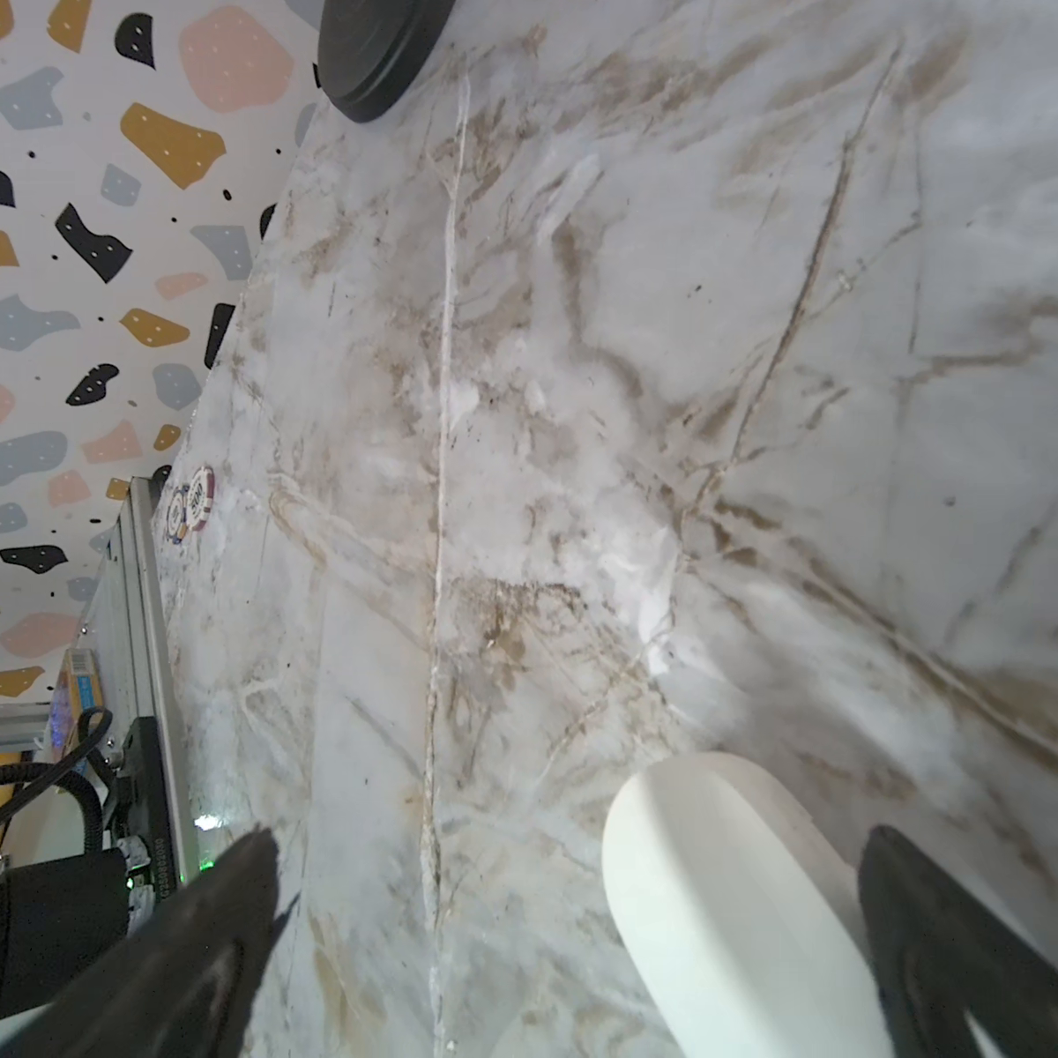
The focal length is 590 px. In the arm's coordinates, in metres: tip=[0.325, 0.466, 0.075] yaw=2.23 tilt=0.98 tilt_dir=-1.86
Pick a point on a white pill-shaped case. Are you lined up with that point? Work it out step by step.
White pill-shaped case: at (723, 918)
Going straight down, the gripper lands at: (657, 838)
Error right in the picture ≈ 0.013 m
Error up in the picture ≈ -0.010 m
Picture right, in the arm's axes = (cos(yaw), sin(yaw)) = (cos(2.23), sin(2.23)) = (-0.612, 0.790)
Picture up, in the arm's axes = (-sin(yaw), cos(yaw)) = (-0.790, -0.612)
Move = error right × picture right + error up × picture up = 0.013 × (-0.612, 0.790) + (-0.010) × (-0.790, -0.612) = (0.000, 0.016) m
Target = tip + move = (0.325, 0.466) + (0.000, 0.016) = (0.325, 0.482) m
Distance to move = √(0.000² + 0.016²) = 0.016 m
Lined up (within 0.02 m)? 0.016 < 0.02, so yes
